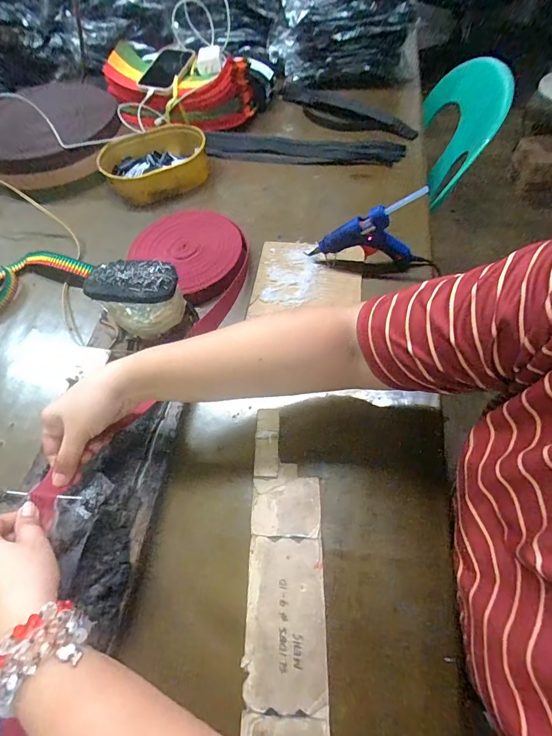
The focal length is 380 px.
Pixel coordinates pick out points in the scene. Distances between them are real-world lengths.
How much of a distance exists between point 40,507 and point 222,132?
768mm

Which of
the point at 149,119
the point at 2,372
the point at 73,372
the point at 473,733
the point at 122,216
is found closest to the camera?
the point at 473,733

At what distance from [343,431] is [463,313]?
0.214 metres

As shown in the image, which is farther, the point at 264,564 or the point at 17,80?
the point at 17,80

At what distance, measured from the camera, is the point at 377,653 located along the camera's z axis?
33.9 cm

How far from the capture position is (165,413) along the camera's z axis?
1.431 ft

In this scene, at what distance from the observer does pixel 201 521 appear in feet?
1.321

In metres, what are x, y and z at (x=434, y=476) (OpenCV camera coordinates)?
(0.170, 0.116, 0.403)

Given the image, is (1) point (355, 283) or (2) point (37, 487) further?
(1) point (355, 283)

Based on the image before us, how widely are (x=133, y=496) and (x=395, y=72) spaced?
3.637 ft

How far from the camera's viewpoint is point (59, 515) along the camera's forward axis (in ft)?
1.046

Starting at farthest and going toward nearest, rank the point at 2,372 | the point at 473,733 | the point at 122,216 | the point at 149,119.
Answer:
1. the point at 149,119
2. the point at 122,216
3. the point at 2,372
4. the point at 473,733

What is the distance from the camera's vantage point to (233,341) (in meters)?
0.346

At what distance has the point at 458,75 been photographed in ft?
2.695

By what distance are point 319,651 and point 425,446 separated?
0.745 ft

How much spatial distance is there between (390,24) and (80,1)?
2.076ft

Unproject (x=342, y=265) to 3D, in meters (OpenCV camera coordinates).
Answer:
(0.103, -0.158, 0.579)

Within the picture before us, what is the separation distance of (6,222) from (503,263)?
762 mm

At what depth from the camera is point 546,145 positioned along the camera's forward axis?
1.560 meters

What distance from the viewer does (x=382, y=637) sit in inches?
13.55

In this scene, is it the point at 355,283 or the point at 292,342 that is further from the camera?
the point at 355,283

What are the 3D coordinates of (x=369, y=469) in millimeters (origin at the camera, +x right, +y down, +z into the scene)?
(104, 114, 420)

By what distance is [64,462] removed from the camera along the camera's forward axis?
34.1 cm
